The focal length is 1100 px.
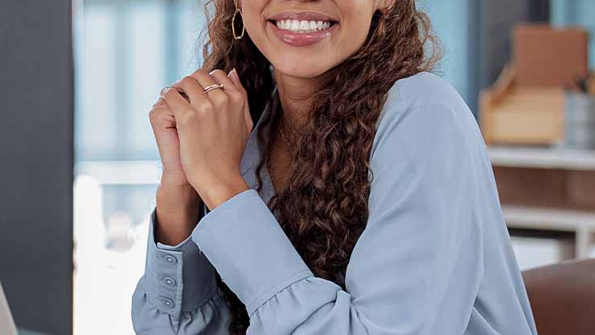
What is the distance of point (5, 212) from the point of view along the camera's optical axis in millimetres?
2372

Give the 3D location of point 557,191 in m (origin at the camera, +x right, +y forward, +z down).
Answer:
(0.71, 3.00, 0.07)

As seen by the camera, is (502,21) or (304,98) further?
(502,21)

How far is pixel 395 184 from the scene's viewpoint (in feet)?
3.79

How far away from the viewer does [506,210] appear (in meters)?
2.74

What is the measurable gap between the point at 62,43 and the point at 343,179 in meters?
1.28

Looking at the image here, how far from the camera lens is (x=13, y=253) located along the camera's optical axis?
2391 millimetres

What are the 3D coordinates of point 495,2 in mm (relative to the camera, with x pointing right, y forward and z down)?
(590, 3260, -490)

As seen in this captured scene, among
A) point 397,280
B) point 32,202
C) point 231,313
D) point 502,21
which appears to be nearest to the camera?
point 397,280

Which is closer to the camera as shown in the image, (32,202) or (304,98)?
(304,98)

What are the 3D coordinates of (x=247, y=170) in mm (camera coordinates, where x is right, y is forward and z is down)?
(-65, 1423, 4)

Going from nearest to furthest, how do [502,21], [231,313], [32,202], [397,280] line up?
1. [397,280]
2. [231,313]
3. [32,202]
4. [502,21]

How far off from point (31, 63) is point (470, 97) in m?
1.46

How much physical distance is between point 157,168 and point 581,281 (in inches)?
24.0

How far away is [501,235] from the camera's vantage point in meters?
1.29

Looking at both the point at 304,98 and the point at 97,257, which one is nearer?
the point at 304,98

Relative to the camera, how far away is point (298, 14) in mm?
1342

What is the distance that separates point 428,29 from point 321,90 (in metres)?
0.18

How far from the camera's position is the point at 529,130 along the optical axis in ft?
9.65

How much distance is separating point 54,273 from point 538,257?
1.15 meters

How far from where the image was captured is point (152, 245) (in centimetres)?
132

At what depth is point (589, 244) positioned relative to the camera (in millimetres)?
2603

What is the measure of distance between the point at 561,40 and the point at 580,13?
485mm
